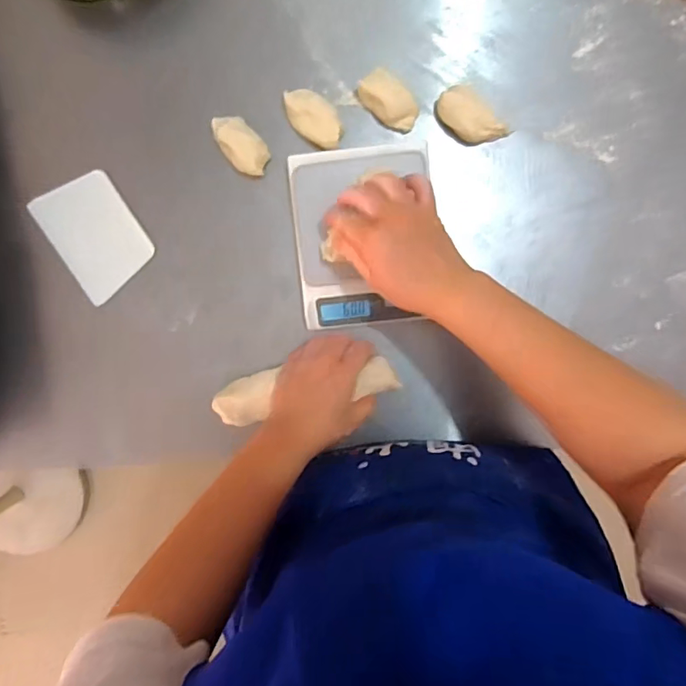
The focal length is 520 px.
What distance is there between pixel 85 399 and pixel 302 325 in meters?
1.078

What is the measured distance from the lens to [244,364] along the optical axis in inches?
23.81

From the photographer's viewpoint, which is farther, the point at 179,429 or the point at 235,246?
the point at 179,429

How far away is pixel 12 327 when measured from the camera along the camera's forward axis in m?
0.730

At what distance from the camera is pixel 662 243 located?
22.50 inches

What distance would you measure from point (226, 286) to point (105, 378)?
1.023m

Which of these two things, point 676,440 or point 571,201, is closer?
point 676,440

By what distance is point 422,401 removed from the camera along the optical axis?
59.4 centimetres

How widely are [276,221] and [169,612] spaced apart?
0.389 metres

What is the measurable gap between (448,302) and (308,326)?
188 millimetres

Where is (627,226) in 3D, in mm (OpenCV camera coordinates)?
(314, -129, 568)

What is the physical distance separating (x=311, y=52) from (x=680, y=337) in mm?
517

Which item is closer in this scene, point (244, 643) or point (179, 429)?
point (244, 643)

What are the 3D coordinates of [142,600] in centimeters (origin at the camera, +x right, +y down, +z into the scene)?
(-14.9, 19.1, 38.3)

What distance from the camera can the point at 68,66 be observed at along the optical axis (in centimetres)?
59.2

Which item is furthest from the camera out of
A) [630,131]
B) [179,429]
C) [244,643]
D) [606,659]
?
[179,429]

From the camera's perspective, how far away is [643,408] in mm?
350

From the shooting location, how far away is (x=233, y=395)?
569 mm

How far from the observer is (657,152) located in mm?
559

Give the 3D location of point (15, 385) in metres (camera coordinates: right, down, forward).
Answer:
(-0.466, 0.061, 0.733)

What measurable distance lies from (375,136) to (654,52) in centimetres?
30.5

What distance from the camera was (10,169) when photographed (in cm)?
70.6

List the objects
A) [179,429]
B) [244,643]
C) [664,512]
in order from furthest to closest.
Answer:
1. [179,429]
2. [664,512]
3. [244,643]
